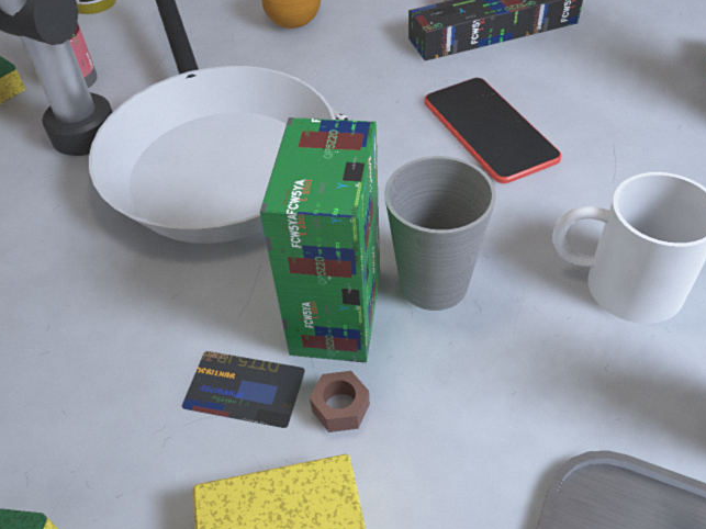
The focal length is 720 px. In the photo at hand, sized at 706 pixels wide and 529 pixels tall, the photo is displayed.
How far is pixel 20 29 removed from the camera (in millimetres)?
645

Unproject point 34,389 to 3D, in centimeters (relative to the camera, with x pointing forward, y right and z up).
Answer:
(56.9, -25.5, -10.0)

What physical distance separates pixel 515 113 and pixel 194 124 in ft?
1.11

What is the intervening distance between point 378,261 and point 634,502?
26.0 centimetres

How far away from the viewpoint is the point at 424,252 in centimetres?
53.5

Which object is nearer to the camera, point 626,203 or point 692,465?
point 692,465

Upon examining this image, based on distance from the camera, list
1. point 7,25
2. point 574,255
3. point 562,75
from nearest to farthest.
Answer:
point 574,255 → point 7,25 → point 562,75

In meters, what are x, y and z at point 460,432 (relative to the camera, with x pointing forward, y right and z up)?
(0.528, 0.079, -0.123)

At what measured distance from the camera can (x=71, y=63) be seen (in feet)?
2.28

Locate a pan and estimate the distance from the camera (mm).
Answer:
(198,143), 751 mm

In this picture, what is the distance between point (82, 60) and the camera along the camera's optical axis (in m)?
0.81

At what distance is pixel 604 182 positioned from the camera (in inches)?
27.16

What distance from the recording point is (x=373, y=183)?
1.707 feet

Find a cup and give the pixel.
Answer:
[439, 206]

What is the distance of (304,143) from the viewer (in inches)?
19.38

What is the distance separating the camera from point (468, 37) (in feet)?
2.72

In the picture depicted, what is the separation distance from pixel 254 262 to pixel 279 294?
0.14 meters

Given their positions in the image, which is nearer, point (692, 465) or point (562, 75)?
point (692, 465)

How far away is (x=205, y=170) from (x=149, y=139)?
0.08 m

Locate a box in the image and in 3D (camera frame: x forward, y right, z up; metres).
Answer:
(490, 19), at (0.819, 0.155, 0.278)
